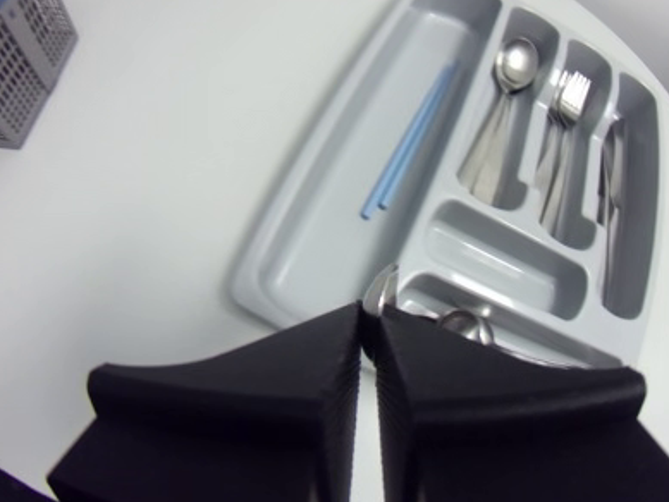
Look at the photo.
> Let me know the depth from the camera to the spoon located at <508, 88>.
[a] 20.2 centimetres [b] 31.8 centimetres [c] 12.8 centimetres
b
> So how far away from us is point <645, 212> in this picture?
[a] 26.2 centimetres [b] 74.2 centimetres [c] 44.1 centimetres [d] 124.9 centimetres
a
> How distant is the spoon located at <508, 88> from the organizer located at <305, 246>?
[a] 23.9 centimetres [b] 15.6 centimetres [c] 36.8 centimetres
a
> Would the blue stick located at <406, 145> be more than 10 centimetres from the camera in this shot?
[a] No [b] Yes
b
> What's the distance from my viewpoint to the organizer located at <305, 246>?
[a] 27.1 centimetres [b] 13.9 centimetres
a
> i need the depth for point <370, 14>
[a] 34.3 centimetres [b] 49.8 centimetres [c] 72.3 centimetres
a
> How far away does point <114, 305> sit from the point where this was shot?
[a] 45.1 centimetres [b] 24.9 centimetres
b
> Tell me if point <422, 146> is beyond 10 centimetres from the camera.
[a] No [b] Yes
b
